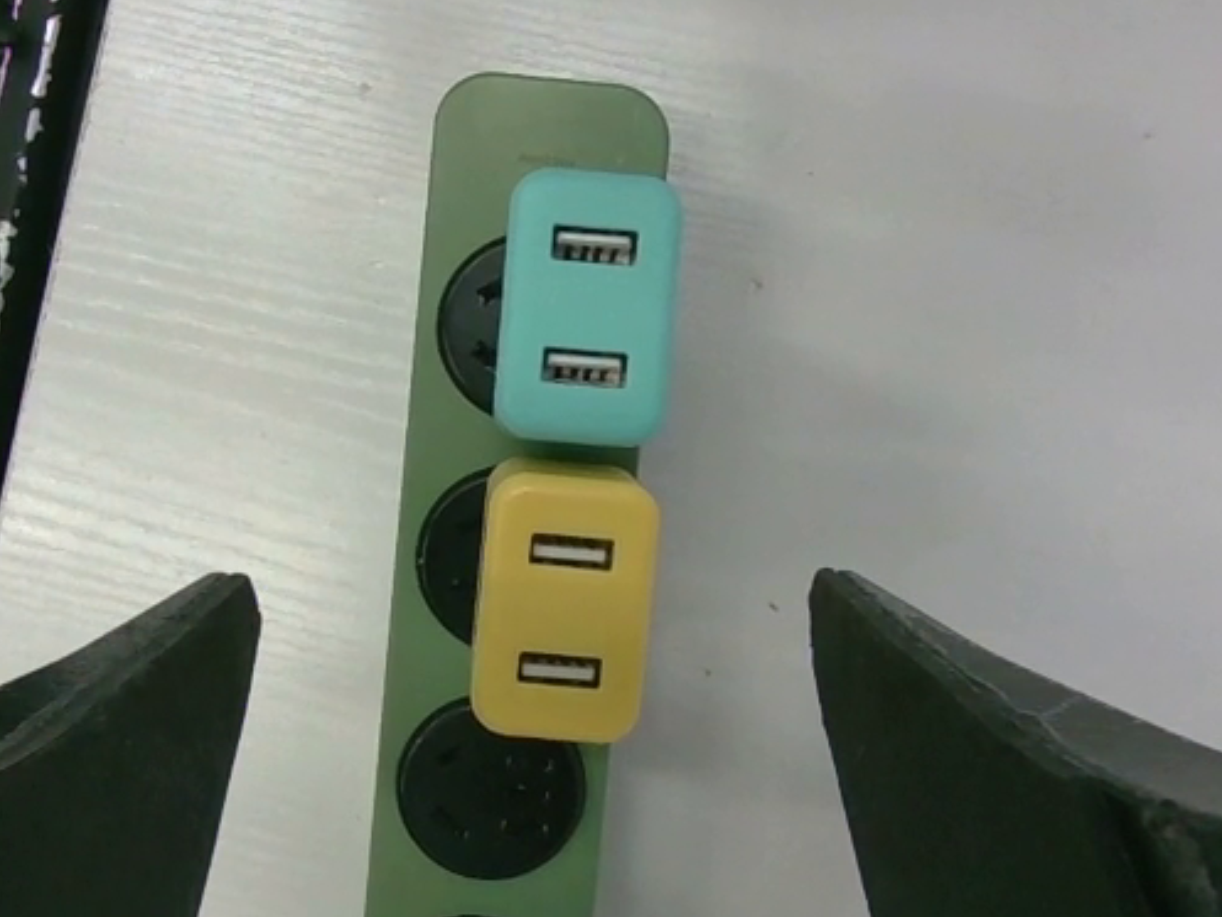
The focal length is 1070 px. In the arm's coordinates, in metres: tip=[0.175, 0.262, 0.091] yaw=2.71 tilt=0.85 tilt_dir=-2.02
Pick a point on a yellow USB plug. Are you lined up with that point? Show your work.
Yellow USB plug: at (569, 559)
Where the gripper would land if it went straight down: (526, 582)
Offset right in the image ≈ 0.006 m
Offset up in the image ≈ 0.003 m
Image right, in the arm's axes = (cos(yaw), sin(yaw)) = (cos(2.71), sin(2.71)) = (-0.908, 0.418)
Image up, in the arm's axes = (-sin(yaw), cos(yaw)) = (-0.418, -0.908)
Move = offset right × image right + offset up × image up = 0.006 × (-0.908, 0.418) + 0.003 × (-0.418, -0.908) = (-0.007, 0.000) m
New position = tip + move = (0.175, 0.262) + (-0.007, 0.000) = (0.168, 0.262) m
Distance to move = √((-0.007)² + 0.000²) = 0.007 m
Lined up (within 0.02 m)? 0.007 < 0.02, so yes
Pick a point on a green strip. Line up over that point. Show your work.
Green strip: at (517, 124)
Where the gripper would land if it went straight down: (526, 582)
Offset right in the image ≈ -0.001 m
Offset up in the image ≈ 0.080 m
Image right, in the arm's axes = (cos(yaw), sin(yaw)) = (cos(2.71), sin(2.71)) = (-0.908, 0.418)
Image up, in the arm's axes = (-sin(yaw), cos(yaw)) = (-0.418, -0.908)
Move = offset right × image right + offset up × image up = -0.001 × (-0.908, 0.418) + 0.080 × (-0.418, -0.908) = (-0.033, -0.073) m
New position = tip + move = (0.175, 0.262) + (-0.033, -0.073) = (0.142, 0.189) m
Distance to move = √((-0.033)² + (-0.073)²) = 0.080 m
Already lined up (within 0.02 m)? 0.080 ≥ 0.02, so no
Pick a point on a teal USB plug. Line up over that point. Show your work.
Teal USB plug: at (591, 281)
Where the gripper would land if it went straight down: (526, 582)
Offset right in the image ≈ 0.009 m
Offset up in the image ≈ 0.044 m
Image right, in the arm's axes = (cos(yaw), sin(yaw)) = (cos(2.71), sin(2.71)) = (-0.908, 0.418)
Image up, in the arm's axes = (-sin(yaw), cos(yaw)) = (-0.418, -0.908)
Move = offset right × image right + offset up × image up = 0.009 × (-0.908, 0.418) + 0.044 × (-0.418, -0.908) = (-0.027, -0.036) m
New position = tip + move = (0.175, 0.262) + (-0.027, -0.036) = (0.148, 0.226) m
Distance to move = √((-0.027)² + (-0.036)²) = 0.045 m
Already lined up (within 0.02 m)? 0.045 ≥ 0.02, so no
